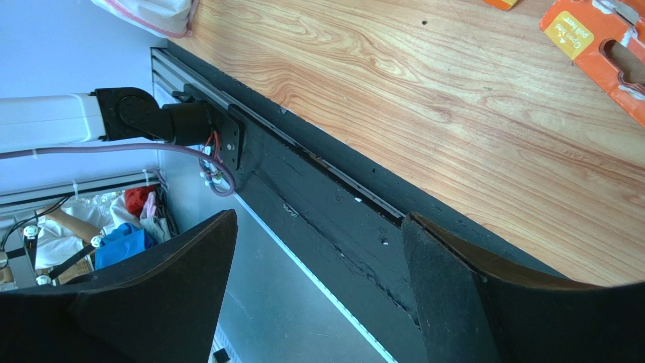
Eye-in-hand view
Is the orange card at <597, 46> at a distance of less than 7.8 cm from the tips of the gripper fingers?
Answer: Nope.
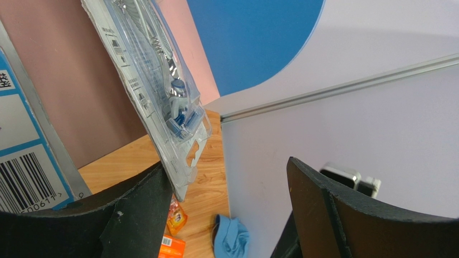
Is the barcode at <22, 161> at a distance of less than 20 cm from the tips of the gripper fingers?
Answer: Yep.
